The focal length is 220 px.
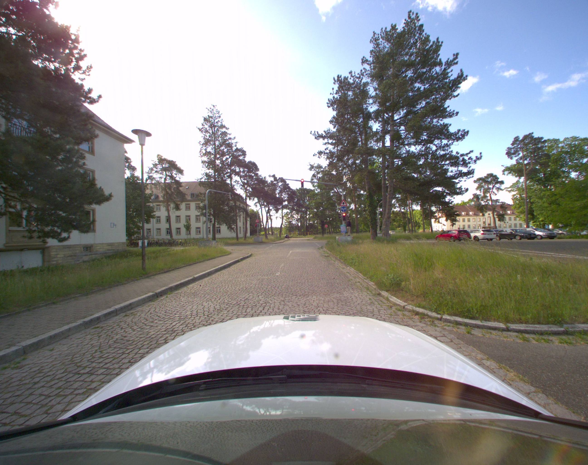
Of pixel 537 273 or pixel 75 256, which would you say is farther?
pixel 75 256

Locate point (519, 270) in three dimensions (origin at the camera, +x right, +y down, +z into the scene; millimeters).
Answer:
(5576, 984, 5541)

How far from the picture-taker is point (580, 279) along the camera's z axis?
4993 mm

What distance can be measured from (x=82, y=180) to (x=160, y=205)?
6241 cm

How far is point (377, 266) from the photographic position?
7.63 metres

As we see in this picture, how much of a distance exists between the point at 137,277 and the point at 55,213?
7571 millimetres

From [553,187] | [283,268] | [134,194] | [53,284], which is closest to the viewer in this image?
[53,284]

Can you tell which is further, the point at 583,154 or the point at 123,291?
the point at 583,154

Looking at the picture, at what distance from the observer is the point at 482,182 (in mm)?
79352

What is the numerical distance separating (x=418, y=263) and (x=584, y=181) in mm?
28929

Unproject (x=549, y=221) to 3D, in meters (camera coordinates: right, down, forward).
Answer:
(30.75, -1.15, 26.91)

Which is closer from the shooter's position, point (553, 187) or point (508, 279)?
point (508, 279)

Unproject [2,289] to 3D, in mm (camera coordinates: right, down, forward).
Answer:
(-6751, 1313, 5019)

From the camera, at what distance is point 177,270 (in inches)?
377

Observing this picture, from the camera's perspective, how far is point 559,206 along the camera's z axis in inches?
928

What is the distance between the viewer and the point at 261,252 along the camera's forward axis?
774 inches

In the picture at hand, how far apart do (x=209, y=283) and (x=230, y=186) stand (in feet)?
116

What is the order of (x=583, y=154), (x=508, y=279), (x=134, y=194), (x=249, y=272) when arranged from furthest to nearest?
(x=134, y=194) → (x=583, y=154) → (x=249, y=272) → (x=508, y=279)

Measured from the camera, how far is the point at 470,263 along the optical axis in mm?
6509

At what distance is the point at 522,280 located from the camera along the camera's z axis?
450cm

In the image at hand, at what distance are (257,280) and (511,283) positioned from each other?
664 cm

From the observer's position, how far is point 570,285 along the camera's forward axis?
4.53 meters

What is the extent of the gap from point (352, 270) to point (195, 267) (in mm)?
7290
